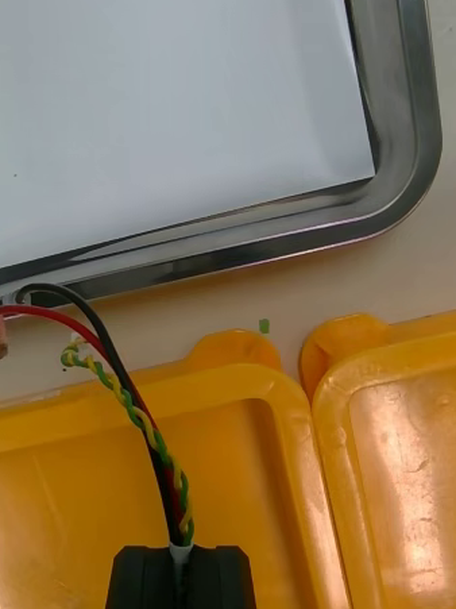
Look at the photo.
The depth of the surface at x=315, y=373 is 0.279m.
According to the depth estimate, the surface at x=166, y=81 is 0.246m from the camera.
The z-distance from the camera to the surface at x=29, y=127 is 0.248m.
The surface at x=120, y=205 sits 0.259m from the camera.
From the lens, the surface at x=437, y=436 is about 0.302m away.
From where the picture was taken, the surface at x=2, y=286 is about 0.257m away.
